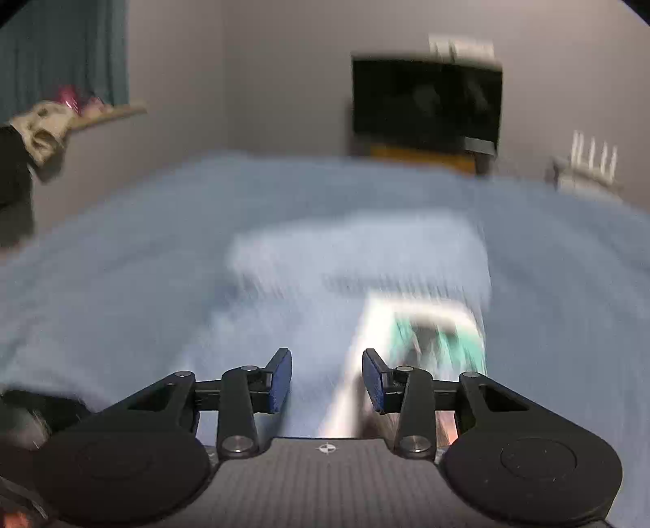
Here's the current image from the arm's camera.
Please identify which of the spot at (89, 137) and the spot at (301, 45) is nearest the camera. Answer in a sentence.
=> Out of the spot at (89, 137) and the spot at (301, 45), closest to the camera is the spot at (89, 137).
Has the spot at (135, 57) got more than 60 cm of space between it and the camera?
=> yes
Report the depth value at the spot at (363, 121). (Unit: centimetres) Round it. Answer in a sentence.
=> From the viewpoint of this photo, the spot at (363, 121) is 137 cm away.
Which is nearer to us in this shot, the spot at (295, 134) or the spot at (356, 128)? Answer in a sentence.
=> Of the two, the spot at (295, 134) and the spot at (356, 128), the one nearest the camera is the spot at (356, 128).
